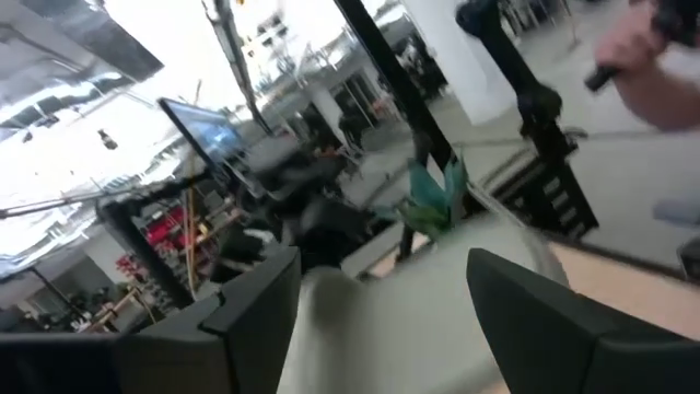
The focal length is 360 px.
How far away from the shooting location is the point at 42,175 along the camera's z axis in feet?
10.94

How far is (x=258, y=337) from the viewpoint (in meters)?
0.07

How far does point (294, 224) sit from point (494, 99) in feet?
11.35

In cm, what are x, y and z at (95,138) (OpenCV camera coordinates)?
(-251.7, -60.8, 343.0)

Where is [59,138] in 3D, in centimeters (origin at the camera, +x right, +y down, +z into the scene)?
(-278.8, -59.1, 332.9)

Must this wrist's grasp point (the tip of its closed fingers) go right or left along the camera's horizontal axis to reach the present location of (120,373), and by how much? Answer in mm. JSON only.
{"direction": "left", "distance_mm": 34}

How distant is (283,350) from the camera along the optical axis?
3.51 inches

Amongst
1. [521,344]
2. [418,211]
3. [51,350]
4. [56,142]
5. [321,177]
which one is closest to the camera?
[51,350]

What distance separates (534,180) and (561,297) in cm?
78.7

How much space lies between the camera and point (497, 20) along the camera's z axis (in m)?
0.69

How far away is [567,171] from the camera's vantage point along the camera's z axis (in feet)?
2.57

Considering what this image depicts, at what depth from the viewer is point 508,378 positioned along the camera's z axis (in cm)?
8.4

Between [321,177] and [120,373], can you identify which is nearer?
[120,373]

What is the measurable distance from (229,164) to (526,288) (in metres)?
0.57

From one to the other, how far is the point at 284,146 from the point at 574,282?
0.43 metres

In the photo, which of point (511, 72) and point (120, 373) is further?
point (511, 72)

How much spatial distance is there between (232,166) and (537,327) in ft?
1.86

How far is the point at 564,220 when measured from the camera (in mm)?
791

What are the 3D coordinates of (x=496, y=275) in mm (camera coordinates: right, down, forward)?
(36, 19, 88)

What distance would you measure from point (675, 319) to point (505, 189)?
43.6 cm

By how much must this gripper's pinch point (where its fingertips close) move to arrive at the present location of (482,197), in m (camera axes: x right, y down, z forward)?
(0.255, -0.025, 0.613)

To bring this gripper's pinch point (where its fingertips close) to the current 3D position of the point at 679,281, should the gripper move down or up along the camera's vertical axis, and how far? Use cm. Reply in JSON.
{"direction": "down", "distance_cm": 7.4}

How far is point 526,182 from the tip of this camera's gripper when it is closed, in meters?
0.76

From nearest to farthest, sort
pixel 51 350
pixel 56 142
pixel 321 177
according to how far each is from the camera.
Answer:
pixel 51 350 → pixel 321 177 → pixel 56 142

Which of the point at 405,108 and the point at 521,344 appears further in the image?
the point at 405,108

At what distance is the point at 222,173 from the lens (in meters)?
0.61

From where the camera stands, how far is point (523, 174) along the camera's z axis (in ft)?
2.58
